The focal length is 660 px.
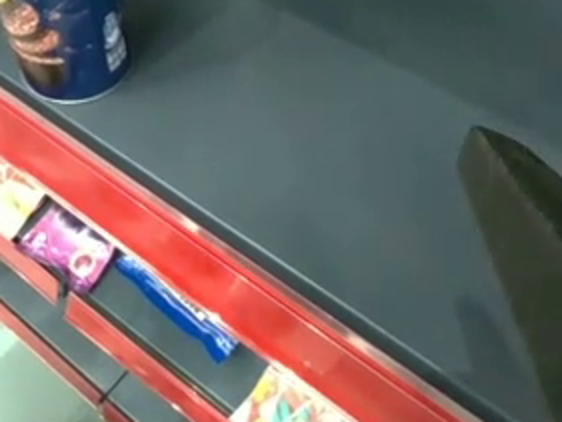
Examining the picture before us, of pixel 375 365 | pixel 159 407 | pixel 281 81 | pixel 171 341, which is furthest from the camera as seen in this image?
pixel 159 407

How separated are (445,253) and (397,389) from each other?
0.065 m

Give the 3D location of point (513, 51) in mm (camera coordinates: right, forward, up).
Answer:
(123, 383, 88)

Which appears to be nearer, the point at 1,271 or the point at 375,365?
the point at 375,365

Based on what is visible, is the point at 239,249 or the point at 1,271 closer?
the point at 239,249

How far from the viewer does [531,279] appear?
11.2cm

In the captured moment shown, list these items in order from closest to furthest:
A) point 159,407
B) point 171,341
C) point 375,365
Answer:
point 375,365
point 171,341
point 159,407

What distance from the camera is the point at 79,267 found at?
72.6cm

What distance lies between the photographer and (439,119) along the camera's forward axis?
0.355 m

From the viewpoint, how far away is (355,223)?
0.321 metres

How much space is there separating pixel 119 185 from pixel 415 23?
0.633 feet

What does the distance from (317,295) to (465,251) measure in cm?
7.1

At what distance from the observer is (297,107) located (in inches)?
13.90

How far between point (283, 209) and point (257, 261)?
30 mm

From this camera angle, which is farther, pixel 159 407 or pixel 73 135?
pixel 159 407

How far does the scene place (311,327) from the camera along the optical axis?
302 mm

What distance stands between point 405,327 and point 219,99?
148 millimetres

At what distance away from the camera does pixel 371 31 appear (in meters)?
0.383

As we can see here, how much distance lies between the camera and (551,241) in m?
0.105

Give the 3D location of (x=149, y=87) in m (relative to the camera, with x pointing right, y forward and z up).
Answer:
(-0.073, 0.354, 0.068)

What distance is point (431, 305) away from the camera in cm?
30.4

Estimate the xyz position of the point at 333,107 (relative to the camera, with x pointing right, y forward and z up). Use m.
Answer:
(0.026, 0.354, 0.055)

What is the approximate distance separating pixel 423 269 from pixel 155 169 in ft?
0.440
